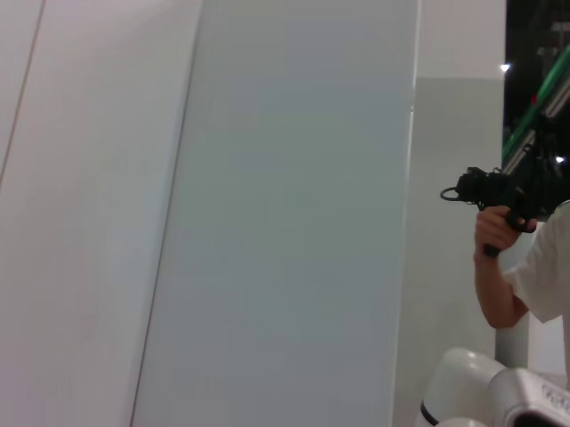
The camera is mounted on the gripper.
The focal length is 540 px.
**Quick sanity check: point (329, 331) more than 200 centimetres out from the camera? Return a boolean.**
False

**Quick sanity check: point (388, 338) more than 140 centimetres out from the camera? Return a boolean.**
False

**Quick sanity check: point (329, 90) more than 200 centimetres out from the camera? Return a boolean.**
False

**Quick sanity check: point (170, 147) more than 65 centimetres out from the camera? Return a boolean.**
True

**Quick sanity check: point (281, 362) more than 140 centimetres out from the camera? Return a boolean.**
False

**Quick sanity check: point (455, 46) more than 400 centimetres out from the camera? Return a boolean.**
False

